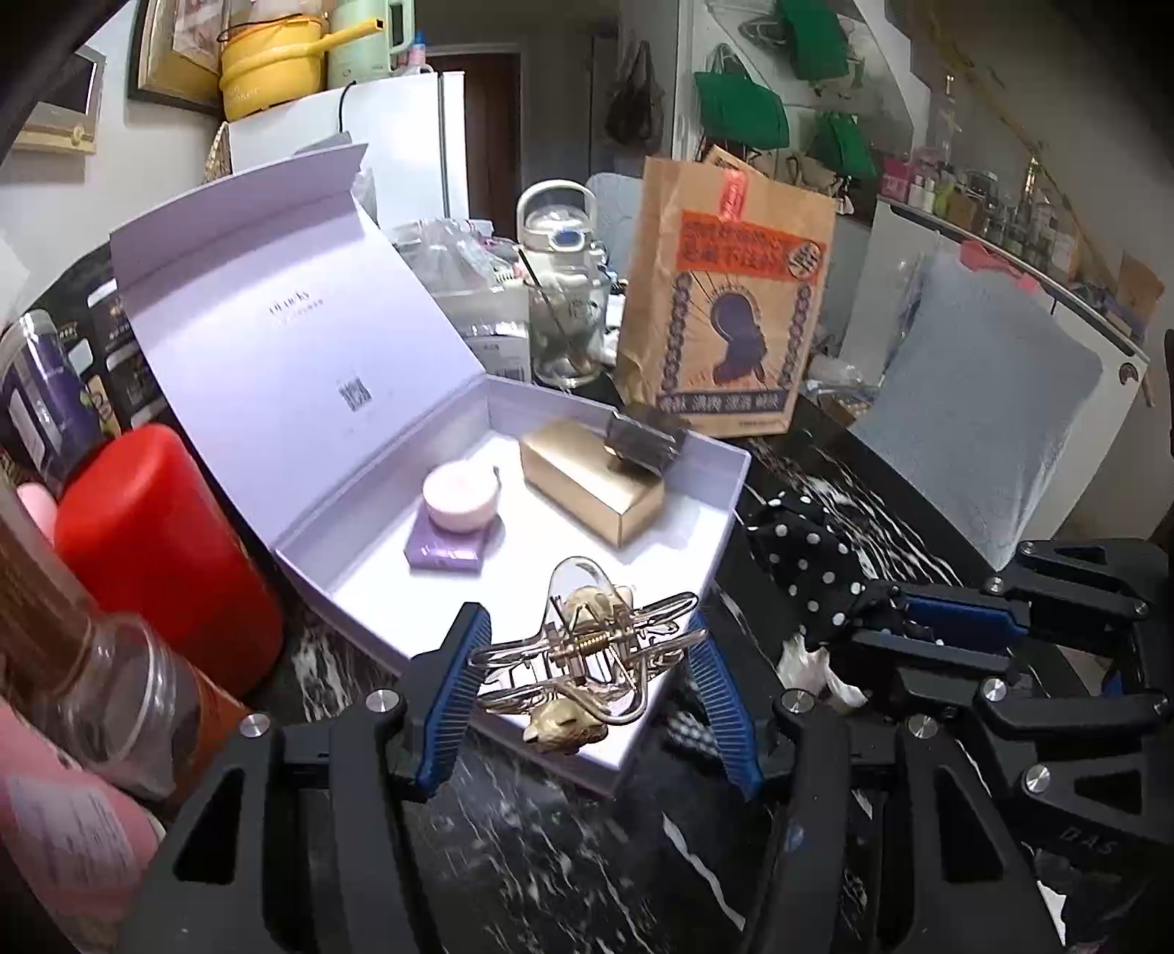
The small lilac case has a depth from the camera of 0.276 m.
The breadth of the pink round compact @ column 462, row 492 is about 0.050 m.
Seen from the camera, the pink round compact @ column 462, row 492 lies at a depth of 0.283 m.
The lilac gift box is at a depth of 0.251 m.
